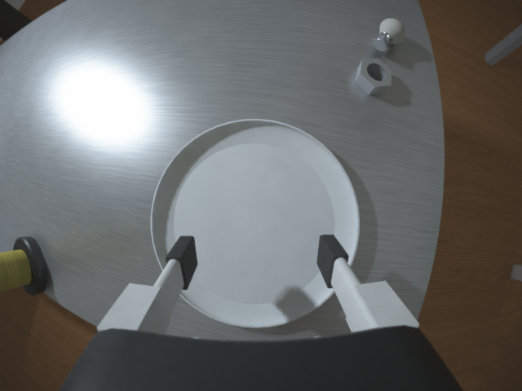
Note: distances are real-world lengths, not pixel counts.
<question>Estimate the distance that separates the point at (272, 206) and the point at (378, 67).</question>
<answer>0.172 metres</answer>
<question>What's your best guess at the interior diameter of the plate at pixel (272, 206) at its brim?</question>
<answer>0.179 metres</answer>
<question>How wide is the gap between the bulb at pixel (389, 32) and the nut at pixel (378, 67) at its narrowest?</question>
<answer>0.020 metres</answer>
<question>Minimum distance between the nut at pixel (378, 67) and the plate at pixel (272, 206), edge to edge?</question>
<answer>0.079 metres</answer>
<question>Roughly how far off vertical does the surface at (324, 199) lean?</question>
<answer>90°</answer>
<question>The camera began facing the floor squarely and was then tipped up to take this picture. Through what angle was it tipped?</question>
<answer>5°</answer>
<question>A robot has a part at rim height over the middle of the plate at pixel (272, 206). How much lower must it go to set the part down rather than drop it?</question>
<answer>0.010 metres</answer>
